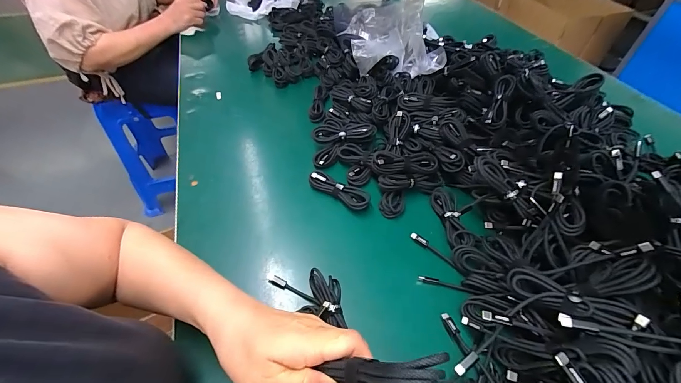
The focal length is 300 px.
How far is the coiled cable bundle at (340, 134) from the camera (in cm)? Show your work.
Endpoints: (312, 134), (375, 132)
True span ≈ 11.4 cm
Span in the image = √((375 − 312)² + (134 − 132)²) = 63 px
Depth = focal length × true span / span in the image = 300 × 11.4 / 63 = 54.3 cm
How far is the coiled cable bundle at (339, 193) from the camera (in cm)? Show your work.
Endpoints: (308, 178), (369, 205)
True span ≈ 10.8 cm
Span in the image = √((369 − 308)² + (205 − 178)²) = 67 px
Depth = focal length × true span / span in the image = 300 × 10.8 / 67 = 48.4 cm
